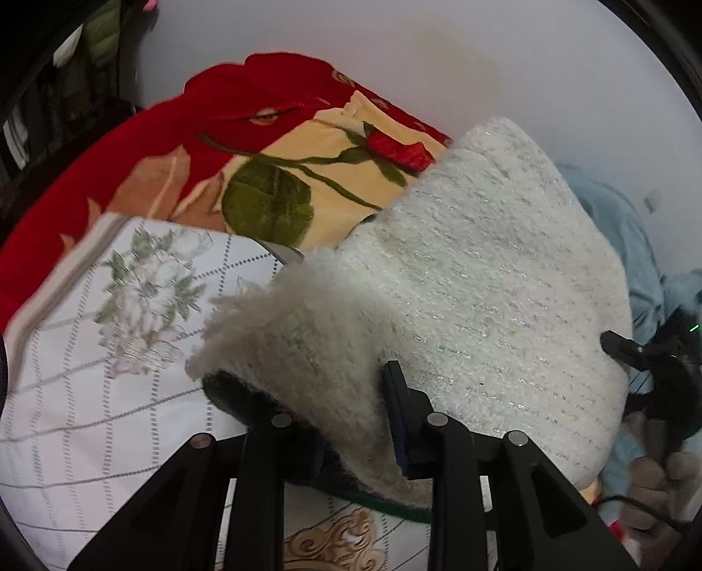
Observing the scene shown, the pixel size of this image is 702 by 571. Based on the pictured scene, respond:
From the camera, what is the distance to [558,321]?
0.148 m

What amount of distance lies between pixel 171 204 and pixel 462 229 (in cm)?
32.9

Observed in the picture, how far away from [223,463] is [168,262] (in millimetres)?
262

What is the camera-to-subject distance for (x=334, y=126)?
478mm

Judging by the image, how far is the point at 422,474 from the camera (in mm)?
63

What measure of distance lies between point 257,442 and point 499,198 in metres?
0.208

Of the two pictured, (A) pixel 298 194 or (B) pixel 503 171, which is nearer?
(B) pixel 503 171

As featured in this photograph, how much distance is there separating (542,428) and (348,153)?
49.6 centimetres

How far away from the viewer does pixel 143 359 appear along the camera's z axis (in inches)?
7.58

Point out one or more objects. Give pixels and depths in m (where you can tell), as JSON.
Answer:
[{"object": "red rose blanket", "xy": [272, 145], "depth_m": 0.382}, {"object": "sweater", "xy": [460, 286], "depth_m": 0.158}, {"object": "white floral sheet", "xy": [109, 352]}, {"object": "plain white wall", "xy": [438, 48]}]

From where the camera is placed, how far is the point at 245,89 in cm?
42.1

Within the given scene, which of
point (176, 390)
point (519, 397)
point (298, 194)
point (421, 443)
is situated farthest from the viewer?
point (298, 194)

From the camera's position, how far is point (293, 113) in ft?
1.457

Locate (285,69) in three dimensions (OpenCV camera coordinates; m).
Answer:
(-0.191, -0.602, 0.506)

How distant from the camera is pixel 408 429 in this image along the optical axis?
0.073m

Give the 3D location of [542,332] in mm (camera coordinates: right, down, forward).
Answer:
(124, 26, 145)

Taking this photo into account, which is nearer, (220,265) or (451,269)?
(451,269)

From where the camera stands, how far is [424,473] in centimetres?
6.3
